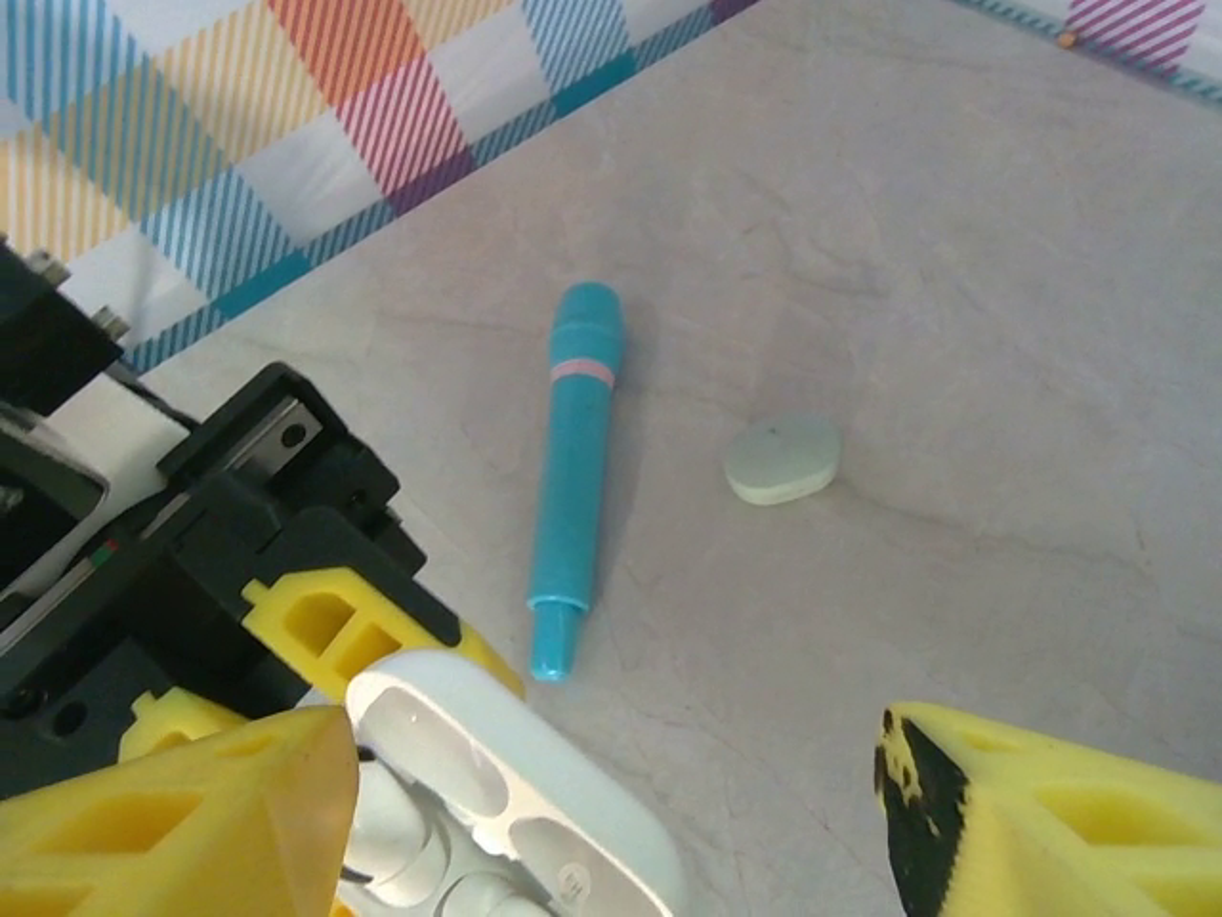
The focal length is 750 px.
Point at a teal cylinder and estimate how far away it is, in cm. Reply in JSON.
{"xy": [575, 478], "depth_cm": 40.1}
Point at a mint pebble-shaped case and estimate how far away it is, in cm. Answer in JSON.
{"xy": [783, 461], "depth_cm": 37.8}
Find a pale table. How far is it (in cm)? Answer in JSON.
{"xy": [995, 287], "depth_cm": 43.1}
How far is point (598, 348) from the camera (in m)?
0.434
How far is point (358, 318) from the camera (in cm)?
55.9
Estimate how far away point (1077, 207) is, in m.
0.445
